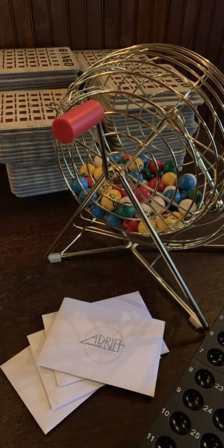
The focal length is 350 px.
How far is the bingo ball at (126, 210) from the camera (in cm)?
55.7
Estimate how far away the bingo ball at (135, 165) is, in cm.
64.6
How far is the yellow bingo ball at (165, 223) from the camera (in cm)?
56.2
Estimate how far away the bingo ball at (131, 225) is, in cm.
56.4
